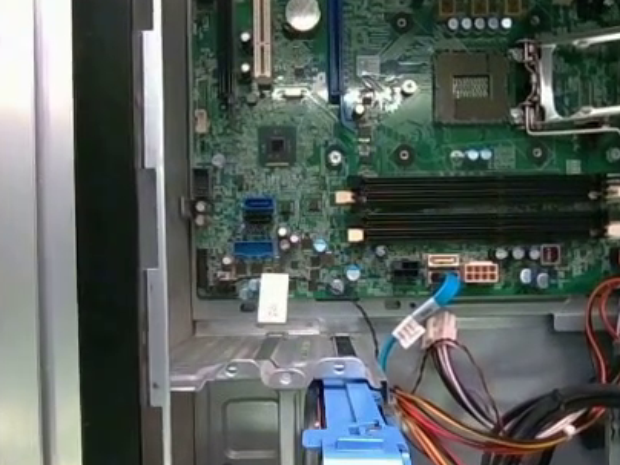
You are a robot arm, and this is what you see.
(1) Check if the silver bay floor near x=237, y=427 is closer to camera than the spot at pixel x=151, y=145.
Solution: No
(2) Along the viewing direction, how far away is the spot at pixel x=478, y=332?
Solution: ~14.0 inches
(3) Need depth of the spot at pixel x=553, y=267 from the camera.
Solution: ~13.6 inches
